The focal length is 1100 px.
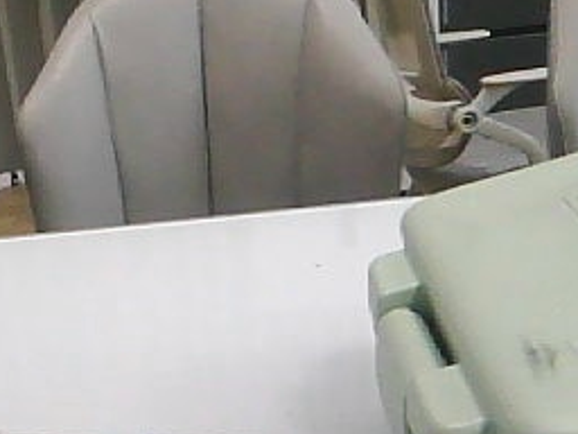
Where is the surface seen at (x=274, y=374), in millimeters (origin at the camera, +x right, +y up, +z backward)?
(-8, -89, -631)

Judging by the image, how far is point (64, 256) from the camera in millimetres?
861

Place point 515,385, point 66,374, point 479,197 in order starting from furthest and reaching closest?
point 66,374 → point 479,197 → point 515,385

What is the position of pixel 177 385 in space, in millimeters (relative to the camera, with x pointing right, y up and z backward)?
(-63, -96, -626)

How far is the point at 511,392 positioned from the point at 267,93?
1.090 meters

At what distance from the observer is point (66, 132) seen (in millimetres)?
1381

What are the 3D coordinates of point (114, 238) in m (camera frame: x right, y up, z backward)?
(-0.142, -0.017, -0.897)

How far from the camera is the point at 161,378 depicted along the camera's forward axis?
637 mm

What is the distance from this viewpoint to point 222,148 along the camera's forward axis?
4.858 ft

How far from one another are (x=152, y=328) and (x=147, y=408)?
115mm

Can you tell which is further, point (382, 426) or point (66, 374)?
point (66, 374)

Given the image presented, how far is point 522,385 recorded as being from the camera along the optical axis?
0.384m

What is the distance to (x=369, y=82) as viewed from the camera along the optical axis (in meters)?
1.376

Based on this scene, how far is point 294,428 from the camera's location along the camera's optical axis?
567mm

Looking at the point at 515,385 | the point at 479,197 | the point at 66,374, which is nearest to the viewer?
the point at 515,385

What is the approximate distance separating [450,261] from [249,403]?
159 mm

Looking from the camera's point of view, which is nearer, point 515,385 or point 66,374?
point 515,385

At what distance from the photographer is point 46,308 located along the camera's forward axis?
75.5 centimetres

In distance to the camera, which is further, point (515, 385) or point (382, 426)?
point (382, 426)

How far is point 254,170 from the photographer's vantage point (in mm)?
1473

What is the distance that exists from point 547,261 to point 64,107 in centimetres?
100.2

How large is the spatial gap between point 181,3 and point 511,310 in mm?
1089

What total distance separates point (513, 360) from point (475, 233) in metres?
0.122
